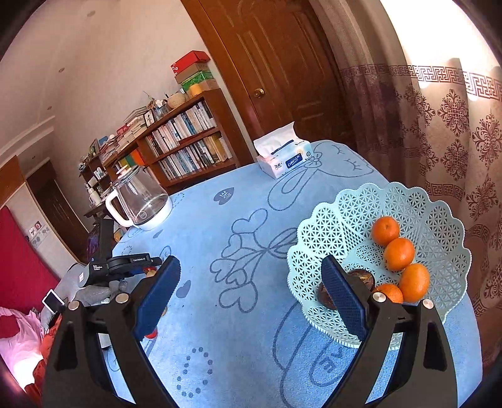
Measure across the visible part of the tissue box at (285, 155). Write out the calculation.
Real span ≈ 6.5 cm
Opposite edges: (281, 146), (292, 170)
Span in the image = √((292 - 281)² + (170 - 146)²) = 26 px
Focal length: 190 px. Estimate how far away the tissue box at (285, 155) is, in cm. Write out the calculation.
Distance = focal length · real span / span in the image = 190 · 6.5 / 26 = 47.5 cm
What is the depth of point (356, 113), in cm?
84.1
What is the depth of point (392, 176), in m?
0.81
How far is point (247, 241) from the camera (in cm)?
33.5
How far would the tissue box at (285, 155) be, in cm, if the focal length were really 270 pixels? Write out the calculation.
Distance = focal length · real span / span in the image = 270 · 6.5 / 26 = 67.5 cm
